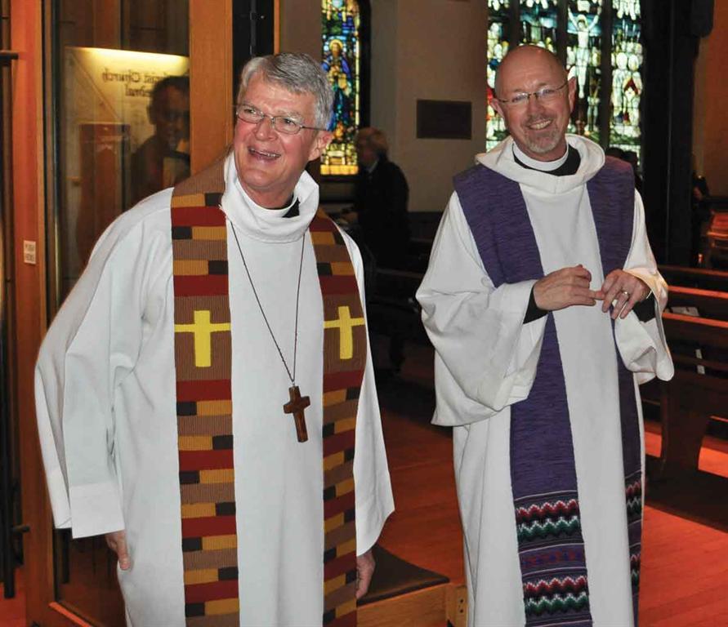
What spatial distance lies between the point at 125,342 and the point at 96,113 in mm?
1557

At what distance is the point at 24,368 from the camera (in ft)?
13.8

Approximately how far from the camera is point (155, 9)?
344cm

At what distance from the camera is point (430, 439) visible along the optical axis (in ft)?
23.0

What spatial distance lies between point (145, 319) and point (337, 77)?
11.2m

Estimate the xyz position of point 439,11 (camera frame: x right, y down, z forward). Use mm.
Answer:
(826, -3319, 13312)

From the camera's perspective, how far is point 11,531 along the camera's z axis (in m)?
4.32

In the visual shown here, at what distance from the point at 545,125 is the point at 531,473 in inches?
36.5

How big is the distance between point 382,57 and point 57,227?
9756 millimetres

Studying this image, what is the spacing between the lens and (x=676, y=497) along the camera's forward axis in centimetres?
592

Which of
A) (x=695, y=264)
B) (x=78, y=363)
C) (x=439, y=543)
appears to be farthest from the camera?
(x=695, y=264)

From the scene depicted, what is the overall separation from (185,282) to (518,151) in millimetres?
1304

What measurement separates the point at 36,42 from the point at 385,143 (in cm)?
557

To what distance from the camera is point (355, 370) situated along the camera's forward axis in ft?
8.66

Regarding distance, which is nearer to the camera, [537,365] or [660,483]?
[537,365]

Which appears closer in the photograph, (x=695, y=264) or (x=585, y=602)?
(x=585, y=602)

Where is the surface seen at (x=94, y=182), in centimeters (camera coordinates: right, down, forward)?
(-84, -41, 377)

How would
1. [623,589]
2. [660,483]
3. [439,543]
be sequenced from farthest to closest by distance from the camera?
1. [660,483]
2. [439,543]
3. [623,589]

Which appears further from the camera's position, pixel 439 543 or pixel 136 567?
pixel 439 543

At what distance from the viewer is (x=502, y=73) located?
3.21m

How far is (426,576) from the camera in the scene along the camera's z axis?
13.0 ft

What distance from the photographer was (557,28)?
15562mm

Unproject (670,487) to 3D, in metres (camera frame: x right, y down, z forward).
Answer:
(1.54, 0.88, 6.08)
